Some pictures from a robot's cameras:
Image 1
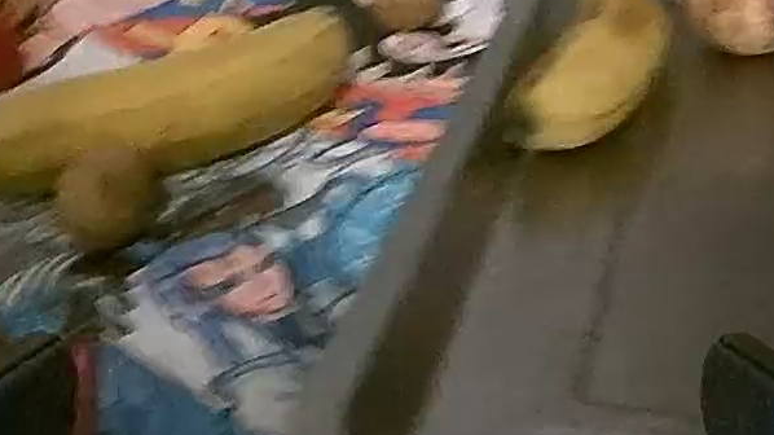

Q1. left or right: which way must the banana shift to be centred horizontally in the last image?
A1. right

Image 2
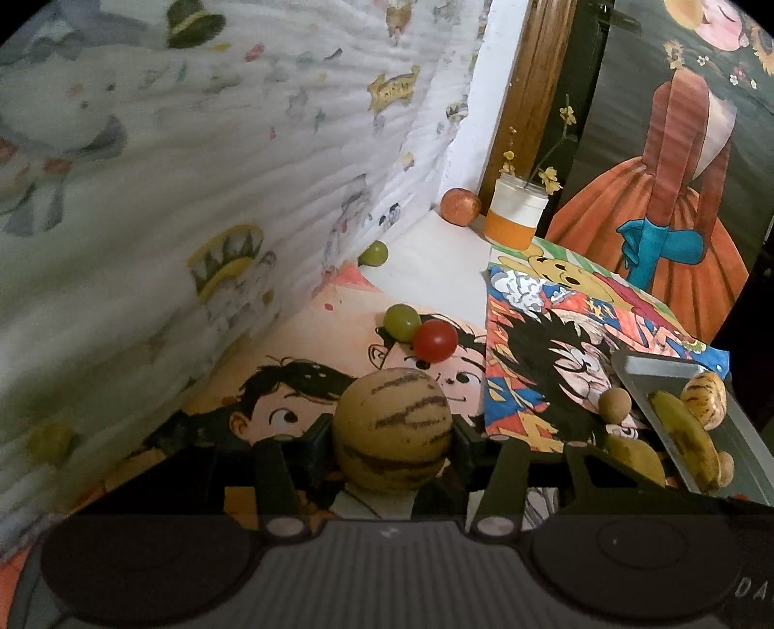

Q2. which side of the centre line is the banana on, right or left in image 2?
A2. right

